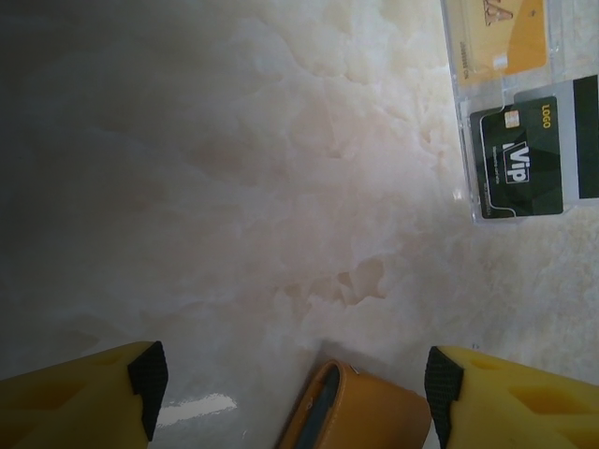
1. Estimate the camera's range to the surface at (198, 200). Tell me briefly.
About 155 millimetres from the camera.
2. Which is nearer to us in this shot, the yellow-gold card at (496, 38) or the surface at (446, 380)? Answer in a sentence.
The surface at (446, 380) is closer to the camera.
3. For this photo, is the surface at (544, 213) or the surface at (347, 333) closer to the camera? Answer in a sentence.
The nearer one is the surface at (347, 333).
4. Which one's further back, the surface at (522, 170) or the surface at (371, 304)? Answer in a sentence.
The surface at (522, 170) is more distant.
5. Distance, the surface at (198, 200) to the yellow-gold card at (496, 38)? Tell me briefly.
Estimated: 231 millimetres.
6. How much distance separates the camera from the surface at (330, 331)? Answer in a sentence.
That's 206 millimetres.
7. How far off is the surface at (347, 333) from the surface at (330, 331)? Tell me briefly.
Somewhere around 15 millimetres.
